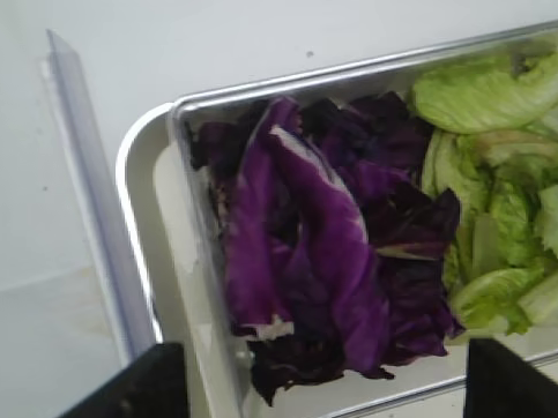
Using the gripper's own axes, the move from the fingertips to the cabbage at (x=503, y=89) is 7.9 cm to the right, 4.5 cm up and 15.3 cm forward.
